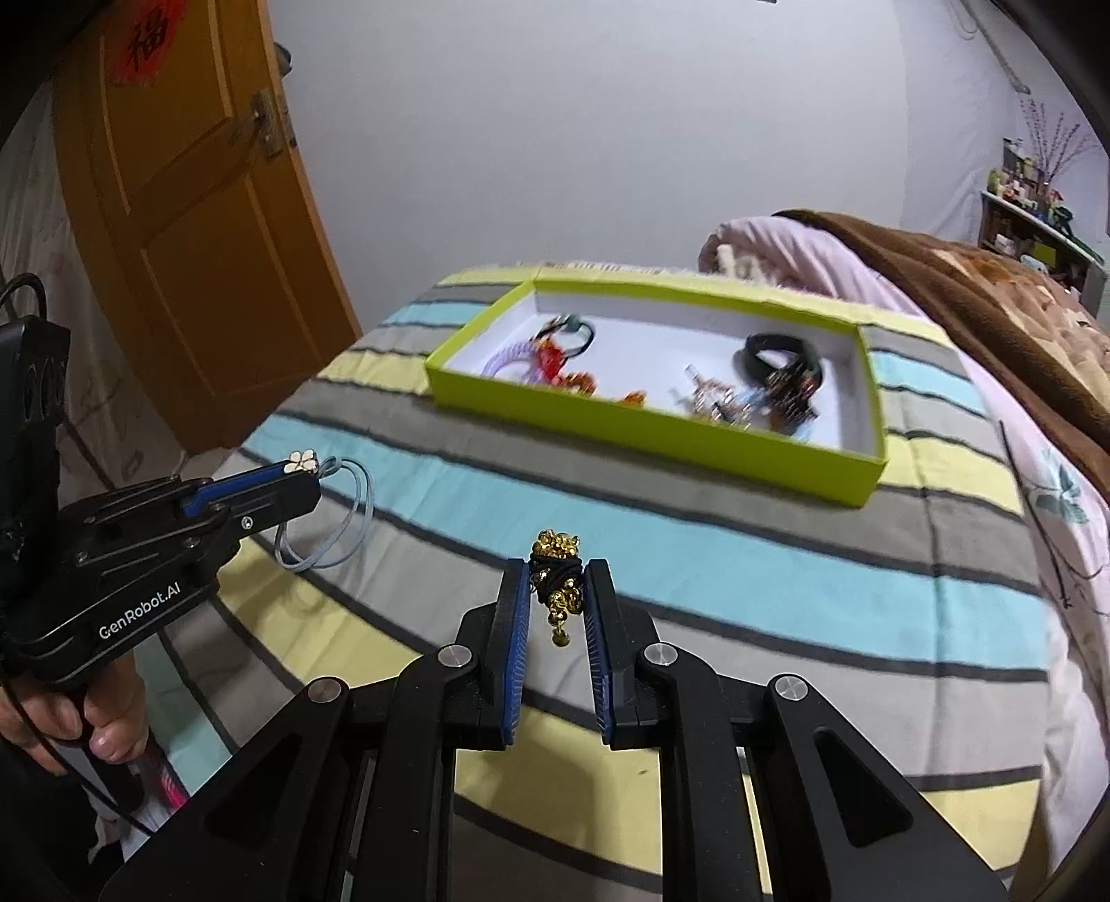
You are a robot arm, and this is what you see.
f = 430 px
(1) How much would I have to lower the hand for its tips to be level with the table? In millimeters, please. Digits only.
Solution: 49
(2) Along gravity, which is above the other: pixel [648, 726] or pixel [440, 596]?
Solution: pixel [648, 726]
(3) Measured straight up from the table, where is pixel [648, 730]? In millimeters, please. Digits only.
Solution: 89
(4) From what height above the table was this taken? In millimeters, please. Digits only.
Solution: 166
